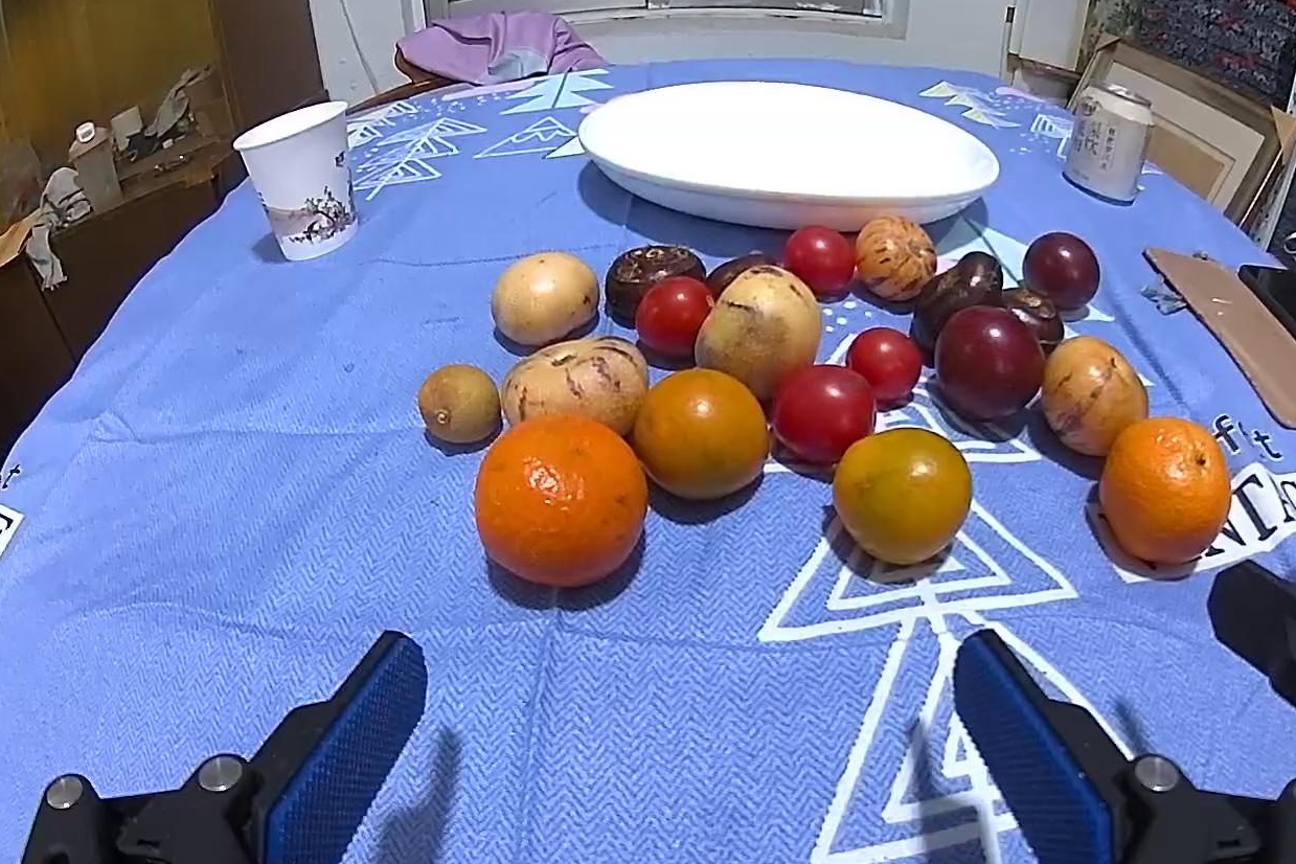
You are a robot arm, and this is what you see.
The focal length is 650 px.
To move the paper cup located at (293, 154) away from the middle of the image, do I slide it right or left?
left
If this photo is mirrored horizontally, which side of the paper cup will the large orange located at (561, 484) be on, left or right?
left
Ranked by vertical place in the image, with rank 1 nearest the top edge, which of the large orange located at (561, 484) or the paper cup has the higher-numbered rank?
the large orange
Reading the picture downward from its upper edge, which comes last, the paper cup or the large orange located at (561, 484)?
the large orange
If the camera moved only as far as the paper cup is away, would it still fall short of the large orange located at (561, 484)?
no
